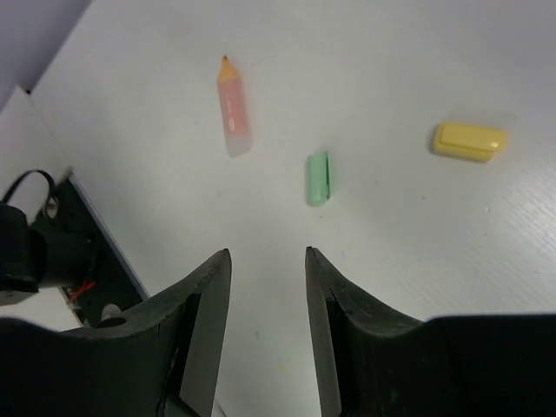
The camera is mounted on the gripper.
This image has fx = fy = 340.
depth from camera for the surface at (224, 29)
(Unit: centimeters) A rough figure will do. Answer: 37 centimeters
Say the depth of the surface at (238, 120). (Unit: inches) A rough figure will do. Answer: 13 inches
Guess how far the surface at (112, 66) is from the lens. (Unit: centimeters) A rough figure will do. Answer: 43 centimeters
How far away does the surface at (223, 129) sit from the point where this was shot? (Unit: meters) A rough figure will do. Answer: 0.35 meters
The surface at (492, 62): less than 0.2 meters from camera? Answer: No
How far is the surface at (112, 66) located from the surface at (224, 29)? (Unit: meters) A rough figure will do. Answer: 0.17 meters
